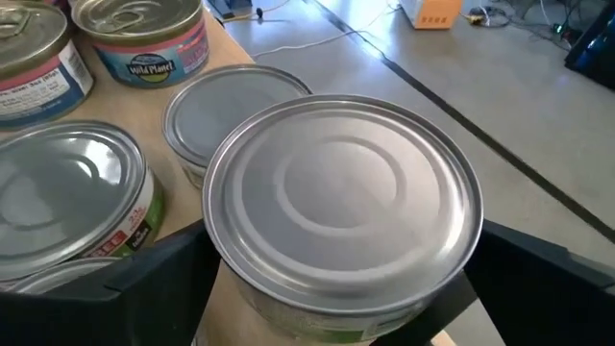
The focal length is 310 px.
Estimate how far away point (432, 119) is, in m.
1.687
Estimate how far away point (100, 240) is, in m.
0.136
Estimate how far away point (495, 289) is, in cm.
8.6
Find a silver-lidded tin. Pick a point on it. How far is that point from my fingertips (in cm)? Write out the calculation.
Where the fingertips would meet: pixel (341, 226), depth ≈ 10.9 cm
Silver-lidded tin: pixel (342, 196), depth ≈ 9.6 cm
Forward = object depth − fingertip depth = 9.6 − 10.9 = -1.3 cm
Right of the fingertips ≈ -0.1 cm
Down from the fingertips ≈ -1.1 cm
Distance = √(forward² + right² + down²) = √((-1.3)² + (-0.1)² + (-1.1)²) = 1.7 cm
